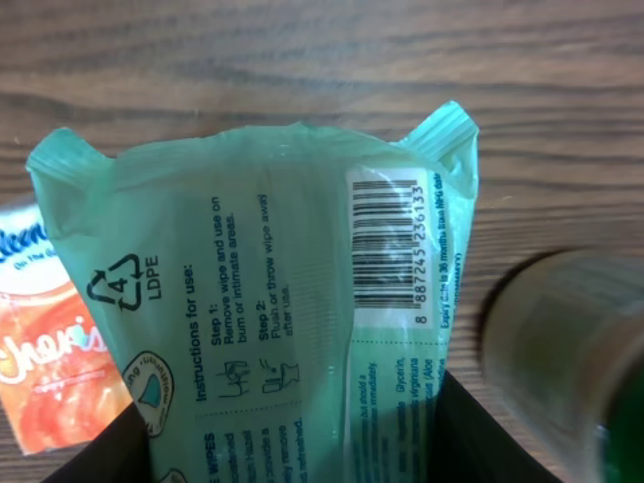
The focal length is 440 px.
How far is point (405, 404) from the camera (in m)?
0.076
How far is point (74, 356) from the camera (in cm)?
12.4
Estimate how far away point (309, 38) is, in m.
0.137
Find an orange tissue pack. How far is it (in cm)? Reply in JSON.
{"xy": [28, 334], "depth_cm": 12.1}
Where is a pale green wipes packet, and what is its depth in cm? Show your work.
Position in the image: (260, 269)
Edges: (92, 315), (458, 290)
Size in pixels = sqrt((458 - 92)**2 + (315 - 290)**2) = 367 px
Actual size ~ 6.4 cm
Distance = focal length * actual size / size in pixels = 440 * 6.4 / 367 = 7.7 cm
